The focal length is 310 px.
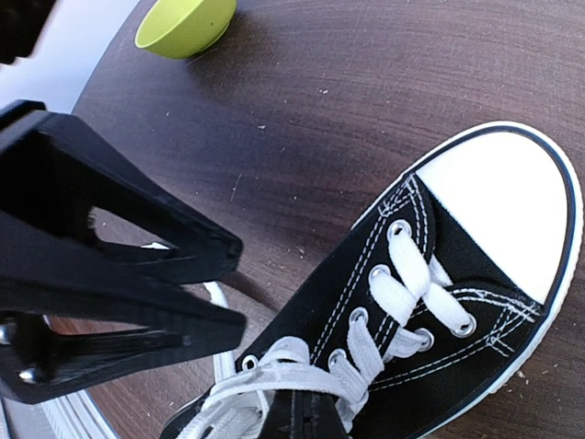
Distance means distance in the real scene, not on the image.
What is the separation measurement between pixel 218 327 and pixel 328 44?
0.645 feet

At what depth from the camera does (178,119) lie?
0.830 feet

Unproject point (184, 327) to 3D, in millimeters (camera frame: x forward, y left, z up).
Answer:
(69, 26, -26)

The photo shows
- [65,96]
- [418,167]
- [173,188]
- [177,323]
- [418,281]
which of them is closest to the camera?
[177,323]

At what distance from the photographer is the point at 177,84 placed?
0.894 ft

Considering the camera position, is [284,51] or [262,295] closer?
[262,295]

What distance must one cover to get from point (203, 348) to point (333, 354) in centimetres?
5.0

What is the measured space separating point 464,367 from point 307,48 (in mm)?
215

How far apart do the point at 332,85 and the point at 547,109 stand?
129 mm

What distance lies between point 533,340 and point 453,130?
10.6cm

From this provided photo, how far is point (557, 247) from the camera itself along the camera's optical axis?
8.0cm

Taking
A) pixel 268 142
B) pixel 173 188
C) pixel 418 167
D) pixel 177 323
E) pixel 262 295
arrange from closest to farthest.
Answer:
pixel 177 323
pixel 418 167
pixel 262 295
pixel 268 142
pixel 173 188

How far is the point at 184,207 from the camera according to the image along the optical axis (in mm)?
94

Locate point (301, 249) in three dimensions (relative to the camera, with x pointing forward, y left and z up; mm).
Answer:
(165, -5, -16)

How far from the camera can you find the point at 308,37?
0.205 m

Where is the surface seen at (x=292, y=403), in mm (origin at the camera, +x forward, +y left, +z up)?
(71, 0, -48)

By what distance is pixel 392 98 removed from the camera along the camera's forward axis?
161mm

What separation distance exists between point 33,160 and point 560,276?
0.178 meters

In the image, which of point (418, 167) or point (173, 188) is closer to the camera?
point (418, 167)

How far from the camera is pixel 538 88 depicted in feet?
0.393

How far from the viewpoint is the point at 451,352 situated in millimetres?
93

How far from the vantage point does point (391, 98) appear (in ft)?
0.530

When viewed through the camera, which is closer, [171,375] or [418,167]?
[418,167]
